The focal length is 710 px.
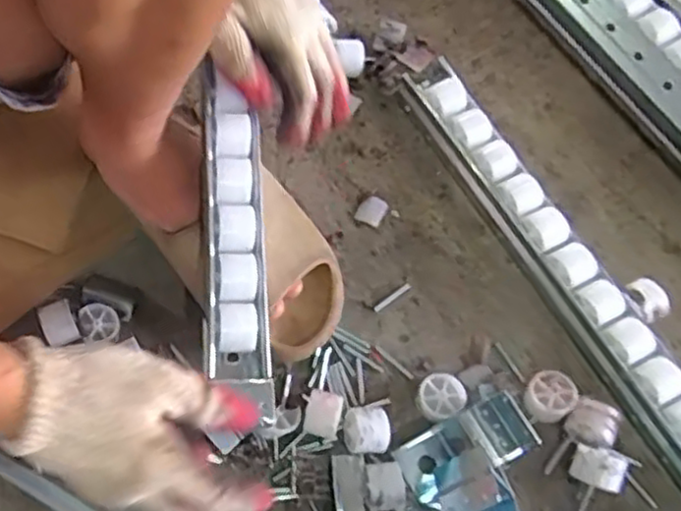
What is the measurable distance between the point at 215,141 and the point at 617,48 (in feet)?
1.319

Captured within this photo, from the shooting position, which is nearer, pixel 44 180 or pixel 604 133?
pixel 44 180

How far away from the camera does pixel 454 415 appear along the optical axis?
57.2 centimetres

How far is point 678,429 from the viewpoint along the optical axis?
0.585 metres

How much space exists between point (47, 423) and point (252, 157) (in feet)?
0.810

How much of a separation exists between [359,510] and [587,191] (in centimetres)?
35.4

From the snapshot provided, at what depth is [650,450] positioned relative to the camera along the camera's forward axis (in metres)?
0.611

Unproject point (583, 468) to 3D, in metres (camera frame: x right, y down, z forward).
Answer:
(0.179, 0.162, 0.574)

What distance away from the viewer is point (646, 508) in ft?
1.941

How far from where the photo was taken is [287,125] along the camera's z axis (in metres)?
0.546

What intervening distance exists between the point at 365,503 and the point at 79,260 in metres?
0.308

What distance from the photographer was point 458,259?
0.650 m

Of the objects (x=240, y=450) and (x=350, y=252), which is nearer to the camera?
(x=240, y=450)

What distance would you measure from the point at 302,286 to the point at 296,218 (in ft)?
0.185

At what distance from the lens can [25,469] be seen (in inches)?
19.94

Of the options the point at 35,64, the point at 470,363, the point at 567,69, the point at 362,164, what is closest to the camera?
the point at 35,64

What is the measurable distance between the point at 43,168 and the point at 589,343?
483mm

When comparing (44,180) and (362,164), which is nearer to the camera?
(44,180)

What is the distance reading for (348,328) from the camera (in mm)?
617

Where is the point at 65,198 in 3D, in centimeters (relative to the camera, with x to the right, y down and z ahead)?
(-24.0, -5.1, 59.5)

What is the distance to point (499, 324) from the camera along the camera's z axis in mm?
633

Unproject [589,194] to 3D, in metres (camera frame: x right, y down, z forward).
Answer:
(0.218, -0.054, 0.697)

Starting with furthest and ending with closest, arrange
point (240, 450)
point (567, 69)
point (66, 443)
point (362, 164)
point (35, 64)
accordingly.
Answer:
point (567, 69) → point (362, 164) → point (240, 450) → point (35, 64) → point (66, 443)
